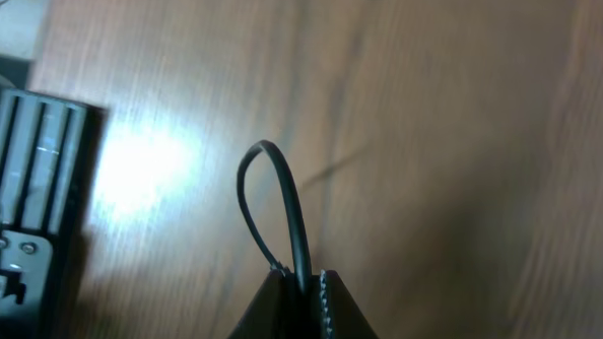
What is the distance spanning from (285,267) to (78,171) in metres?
0.187

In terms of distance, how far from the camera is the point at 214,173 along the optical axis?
11.11 inches

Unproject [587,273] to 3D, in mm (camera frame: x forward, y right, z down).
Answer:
(299, 266, 97)

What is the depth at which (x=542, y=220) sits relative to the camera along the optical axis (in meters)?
0.297

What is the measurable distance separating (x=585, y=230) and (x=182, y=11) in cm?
41.2

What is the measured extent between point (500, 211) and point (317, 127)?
18.3 cm

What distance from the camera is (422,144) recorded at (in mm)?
291

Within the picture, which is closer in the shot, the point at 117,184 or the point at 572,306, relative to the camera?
the point at 117,184

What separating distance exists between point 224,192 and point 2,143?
0.557ft

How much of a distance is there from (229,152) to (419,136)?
167mm

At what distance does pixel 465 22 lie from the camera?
0.293 m

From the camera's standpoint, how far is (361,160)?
0.945 ft

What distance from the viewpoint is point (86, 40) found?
27.7 centimetres

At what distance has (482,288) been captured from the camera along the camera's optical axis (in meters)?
0.294

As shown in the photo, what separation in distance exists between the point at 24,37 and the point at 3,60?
2.6 cm

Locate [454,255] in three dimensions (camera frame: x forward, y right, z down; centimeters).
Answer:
(29.2, 13.7, 7.7)

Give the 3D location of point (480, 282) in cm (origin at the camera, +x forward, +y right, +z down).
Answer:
(29.4, 16.2, 10.3)

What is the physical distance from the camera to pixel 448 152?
292 mm

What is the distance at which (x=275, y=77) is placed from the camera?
0.285 metres
